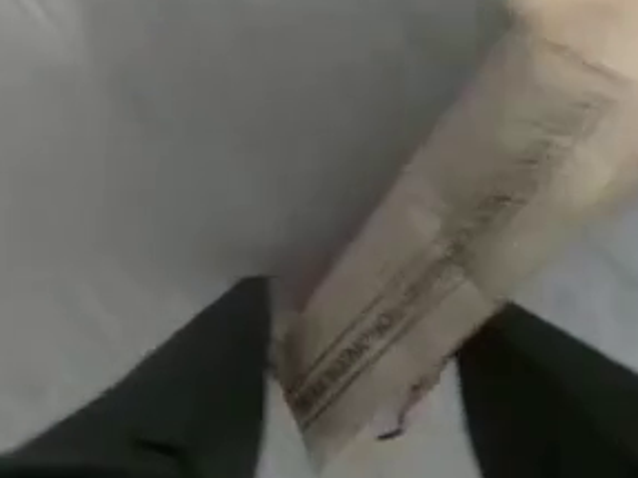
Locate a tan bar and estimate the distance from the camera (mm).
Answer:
(521, 181), 86 mm

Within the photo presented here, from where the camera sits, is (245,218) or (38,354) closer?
(245,218)

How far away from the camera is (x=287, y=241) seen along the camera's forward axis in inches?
4.37

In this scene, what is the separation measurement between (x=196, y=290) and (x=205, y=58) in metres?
0.039

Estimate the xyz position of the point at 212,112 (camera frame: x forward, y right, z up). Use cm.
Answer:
(10.2, -1.5, 1.8)

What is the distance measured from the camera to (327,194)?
106 mm

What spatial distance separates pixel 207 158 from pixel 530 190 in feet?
0.152

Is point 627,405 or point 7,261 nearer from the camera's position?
point 627,405

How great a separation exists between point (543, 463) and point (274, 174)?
5.2 centimetres

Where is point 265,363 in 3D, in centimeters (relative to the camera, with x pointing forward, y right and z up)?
(9.2, -0.7, -1.5)

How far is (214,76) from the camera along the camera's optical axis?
3.90 inches

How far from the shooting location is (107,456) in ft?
0.191

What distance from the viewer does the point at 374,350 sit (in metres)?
0.095

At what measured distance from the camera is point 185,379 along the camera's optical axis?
73 mm

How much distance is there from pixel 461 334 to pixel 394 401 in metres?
0.013

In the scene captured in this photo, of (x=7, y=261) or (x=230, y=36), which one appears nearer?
(x=230, y=36)

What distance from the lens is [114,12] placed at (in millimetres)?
96

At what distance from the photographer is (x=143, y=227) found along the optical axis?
0.114 metres
